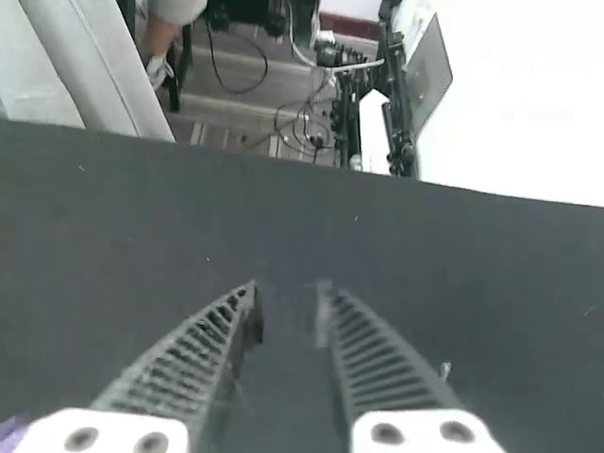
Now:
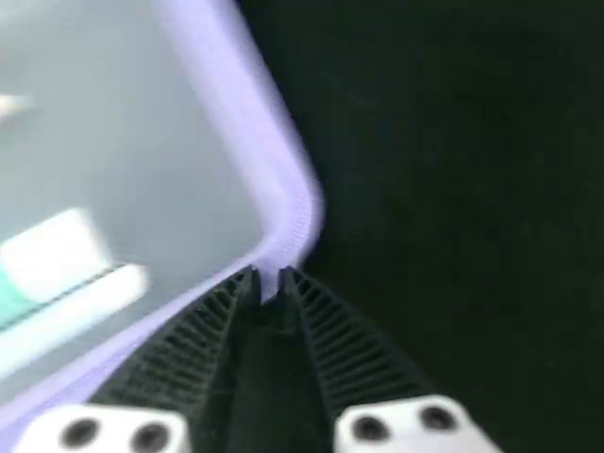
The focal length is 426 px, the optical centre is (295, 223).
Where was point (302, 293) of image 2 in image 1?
on the gripper
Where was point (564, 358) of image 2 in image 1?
out of view
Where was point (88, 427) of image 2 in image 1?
on the gripper
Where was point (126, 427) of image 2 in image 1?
on the gripper
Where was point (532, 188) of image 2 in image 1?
out of view
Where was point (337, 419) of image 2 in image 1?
on the gripper
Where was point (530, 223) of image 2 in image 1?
out of view
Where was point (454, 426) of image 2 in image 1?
on the gripper
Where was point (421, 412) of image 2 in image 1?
on the gripper
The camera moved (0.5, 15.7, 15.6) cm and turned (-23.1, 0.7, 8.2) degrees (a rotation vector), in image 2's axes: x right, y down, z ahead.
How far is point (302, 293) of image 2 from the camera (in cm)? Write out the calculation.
Same point in image 1: it moves with the camera, so can't triangulate
Depth ≈ 12.9 cm
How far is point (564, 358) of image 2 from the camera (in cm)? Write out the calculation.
Same point in image 1: out of view, so can't triangulate
Depth ≈ 19.4 cm
